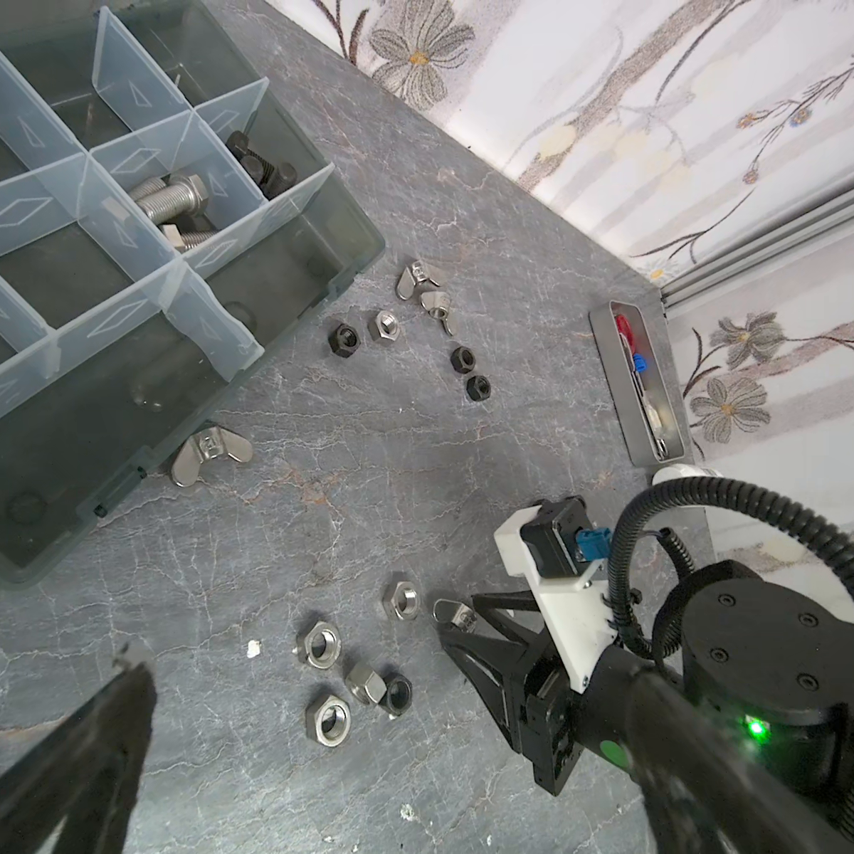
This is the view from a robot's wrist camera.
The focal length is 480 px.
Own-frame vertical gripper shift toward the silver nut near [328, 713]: down
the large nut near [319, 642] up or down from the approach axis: down
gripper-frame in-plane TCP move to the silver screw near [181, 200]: left 126 mm and up 70 mm
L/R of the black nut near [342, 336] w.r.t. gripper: left
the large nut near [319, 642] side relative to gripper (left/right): left
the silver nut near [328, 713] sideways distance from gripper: left 35 mm
